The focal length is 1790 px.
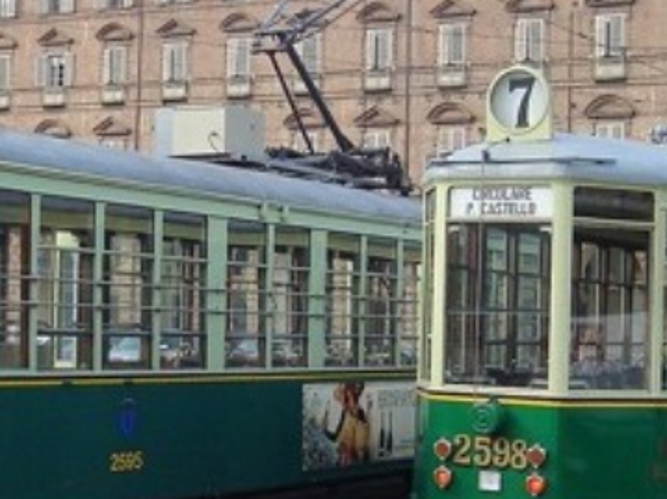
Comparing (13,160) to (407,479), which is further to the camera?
(407,479)

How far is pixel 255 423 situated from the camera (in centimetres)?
1343

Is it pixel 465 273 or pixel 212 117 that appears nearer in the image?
pixel 465 273

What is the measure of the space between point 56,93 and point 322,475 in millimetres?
56831

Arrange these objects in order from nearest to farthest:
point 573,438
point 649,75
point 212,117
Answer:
point 573,438
point 212,117
point 649,75

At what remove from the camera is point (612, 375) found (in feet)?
35.1

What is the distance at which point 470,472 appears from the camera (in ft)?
34.9

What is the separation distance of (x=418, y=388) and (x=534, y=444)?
0.91 m

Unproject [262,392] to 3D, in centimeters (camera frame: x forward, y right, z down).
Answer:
(1355, -54, 108)

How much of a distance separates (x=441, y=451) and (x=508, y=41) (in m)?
51.9

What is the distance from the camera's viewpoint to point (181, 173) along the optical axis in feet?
42.1

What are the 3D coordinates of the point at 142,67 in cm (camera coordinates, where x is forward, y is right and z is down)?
(6767, -727, -693)

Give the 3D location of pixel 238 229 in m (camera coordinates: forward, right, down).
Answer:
(13.37, -0.71, -0.15)

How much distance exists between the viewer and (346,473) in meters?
14.7

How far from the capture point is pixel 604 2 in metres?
60.3

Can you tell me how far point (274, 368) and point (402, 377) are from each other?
7.22ft

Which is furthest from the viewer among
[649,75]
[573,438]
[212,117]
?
[649,75]

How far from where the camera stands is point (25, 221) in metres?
11.2

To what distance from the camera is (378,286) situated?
606 inches

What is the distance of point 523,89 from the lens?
11176 mm

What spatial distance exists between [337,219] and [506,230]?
4.07m

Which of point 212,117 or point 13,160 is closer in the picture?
point 13,160

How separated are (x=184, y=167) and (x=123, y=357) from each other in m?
1.66
